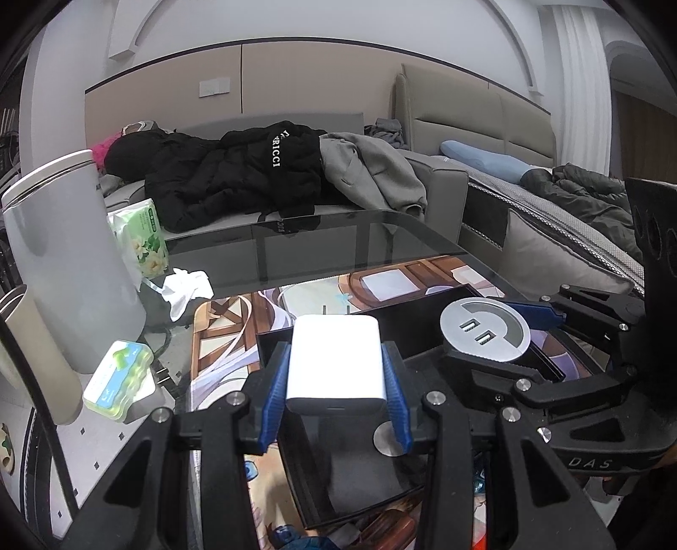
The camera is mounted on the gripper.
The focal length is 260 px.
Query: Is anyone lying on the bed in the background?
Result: No, nobody is.
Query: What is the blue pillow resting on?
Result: The blue pillow is on the bed, near the headboard.
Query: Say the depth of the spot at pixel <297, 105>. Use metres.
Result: 1.16 metres
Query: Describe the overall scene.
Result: A gripper with blue pads holds a white rounded block above a dark glass table in a home. On the table are a colorful illustrated mat, tissues and a few containers. Behind it are a sofa piled with clothes and a bed against the wall.
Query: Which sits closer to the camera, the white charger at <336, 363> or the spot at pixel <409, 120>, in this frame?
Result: The white charger at <336, 363>
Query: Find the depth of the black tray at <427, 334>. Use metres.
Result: 0.22 metres
